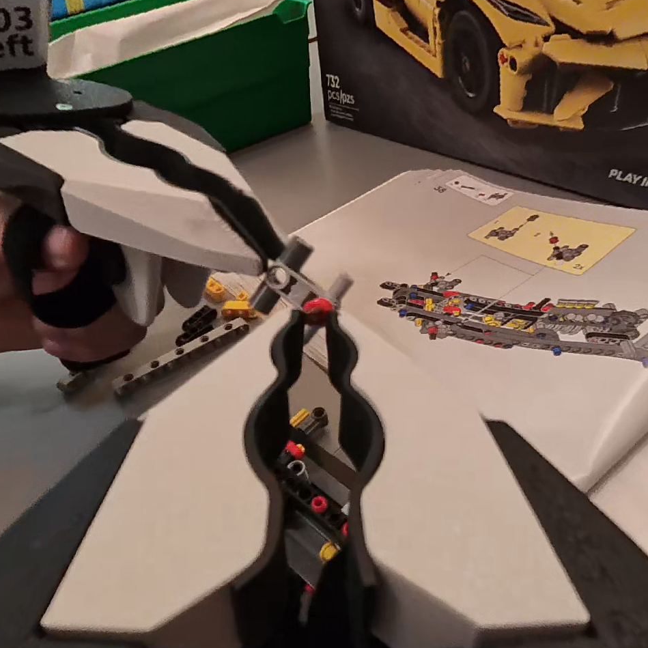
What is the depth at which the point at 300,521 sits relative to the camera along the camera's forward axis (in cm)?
22.5

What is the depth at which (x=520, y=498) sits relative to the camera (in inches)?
3.09

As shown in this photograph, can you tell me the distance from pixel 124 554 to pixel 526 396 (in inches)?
8.69

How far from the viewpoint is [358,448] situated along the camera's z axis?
0.344 feet

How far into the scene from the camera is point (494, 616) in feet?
0.20

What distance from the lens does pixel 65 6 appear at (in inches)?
41.40

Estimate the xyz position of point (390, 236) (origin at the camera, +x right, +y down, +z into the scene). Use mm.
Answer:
(46, -57, 392)

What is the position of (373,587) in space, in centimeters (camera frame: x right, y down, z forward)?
(0.6, 3.4, 6.7)

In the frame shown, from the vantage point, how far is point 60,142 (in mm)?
191

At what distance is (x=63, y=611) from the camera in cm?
6.2

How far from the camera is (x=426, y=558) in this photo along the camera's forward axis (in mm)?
69

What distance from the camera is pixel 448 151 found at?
467mm

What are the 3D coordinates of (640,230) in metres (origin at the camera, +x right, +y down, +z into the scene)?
(0.177, -0.049, 0.316)
